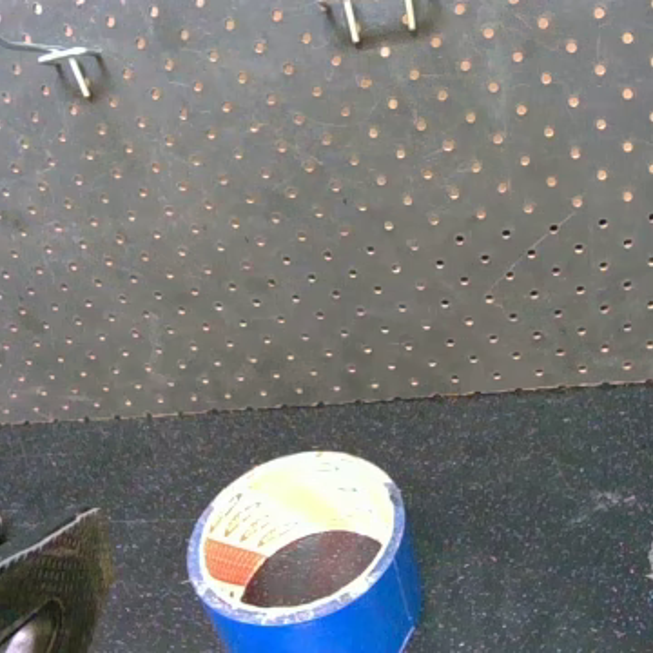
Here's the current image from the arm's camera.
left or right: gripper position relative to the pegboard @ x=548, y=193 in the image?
left
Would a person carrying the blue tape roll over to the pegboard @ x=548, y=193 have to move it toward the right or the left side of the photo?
right
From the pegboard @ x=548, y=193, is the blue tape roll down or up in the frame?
down
